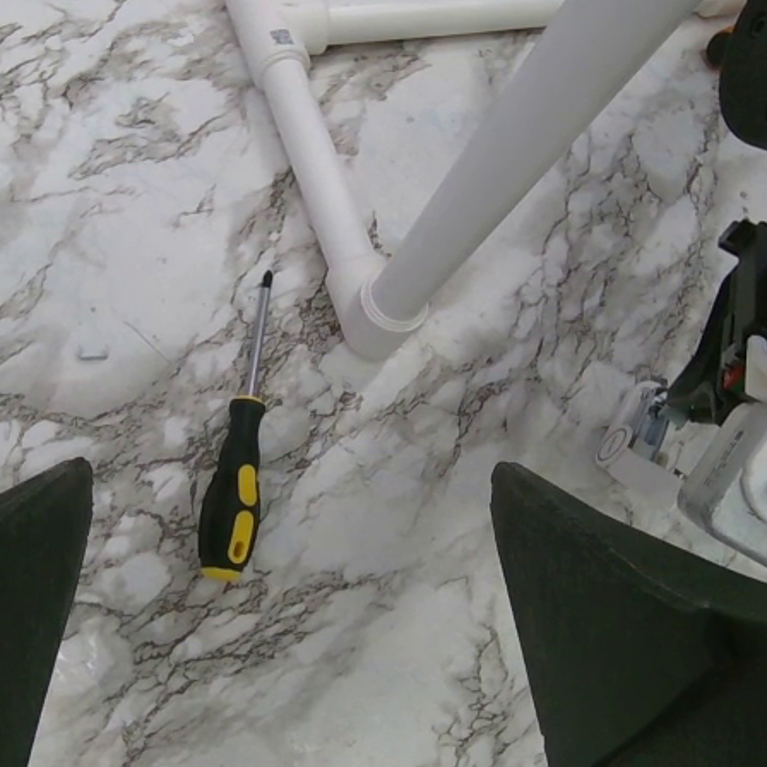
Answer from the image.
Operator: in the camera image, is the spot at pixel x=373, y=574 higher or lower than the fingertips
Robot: Lower
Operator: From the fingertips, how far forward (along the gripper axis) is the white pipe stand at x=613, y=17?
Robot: 84 mm
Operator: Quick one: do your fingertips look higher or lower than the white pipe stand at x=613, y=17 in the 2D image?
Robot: Lower
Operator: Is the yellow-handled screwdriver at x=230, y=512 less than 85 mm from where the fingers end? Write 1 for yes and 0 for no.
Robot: 0
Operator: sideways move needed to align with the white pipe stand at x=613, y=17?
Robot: Right: 75 mm
